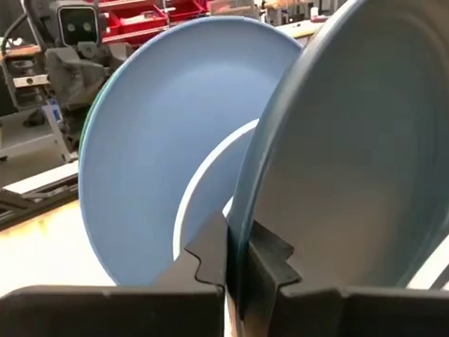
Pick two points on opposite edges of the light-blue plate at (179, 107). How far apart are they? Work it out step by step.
Physical size ≈ 21.7 cm
Edge pixels: (106, 268), (226, 16)
Size in pixels = sqrt((226 - 106)^2 + (268 - 16)^2) = 279 px
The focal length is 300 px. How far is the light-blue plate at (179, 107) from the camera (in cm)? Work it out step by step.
Distance from the camera = focal length * physical size / size in pixels = 300 * 21.7 / 279 = 23.3 cm
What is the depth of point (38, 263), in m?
0.404
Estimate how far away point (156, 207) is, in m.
0.231
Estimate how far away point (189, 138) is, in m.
0.235
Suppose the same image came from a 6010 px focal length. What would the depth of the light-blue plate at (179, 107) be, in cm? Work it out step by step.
Distance from the camera = focal length * physical size / size in pixels = 6010 * 21.7 / 279 = 467.4 cm
